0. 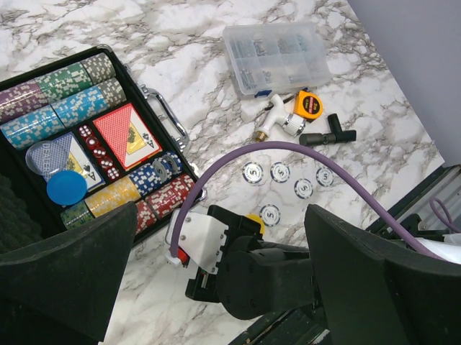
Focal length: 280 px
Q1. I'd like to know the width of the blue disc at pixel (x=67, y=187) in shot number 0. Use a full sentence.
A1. From the image, the width of the blue disc at pixel (x=67, y=187) in shot number 0 is estimated at 51 mm.

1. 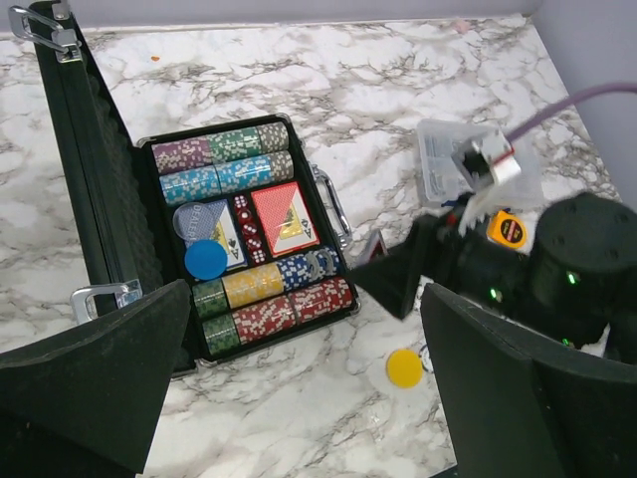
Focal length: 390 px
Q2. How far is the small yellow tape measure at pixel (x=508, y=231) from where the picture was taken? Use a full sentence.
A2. From where the picture was taken, the small yellow tape measure at pixel (x=508, y=231) is about 605 mm away.

